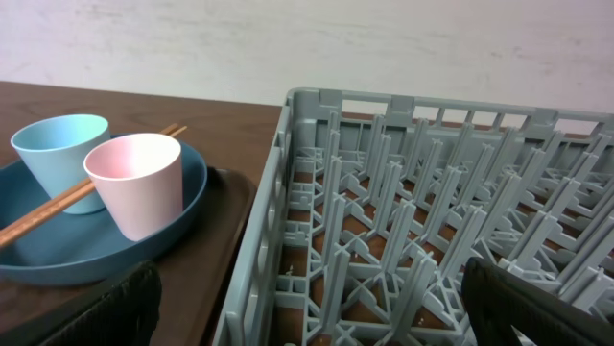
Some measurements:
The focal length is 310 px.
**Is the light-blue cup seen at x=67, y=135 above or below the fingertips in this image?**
Above

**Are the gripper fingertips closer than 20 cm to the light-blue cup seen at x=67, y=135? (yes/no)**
No

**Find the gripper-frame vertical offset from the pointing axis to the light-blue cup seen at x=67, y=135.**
Down: 2.5 cm

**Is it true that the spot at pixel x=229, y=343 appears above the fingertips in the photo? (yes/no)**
No

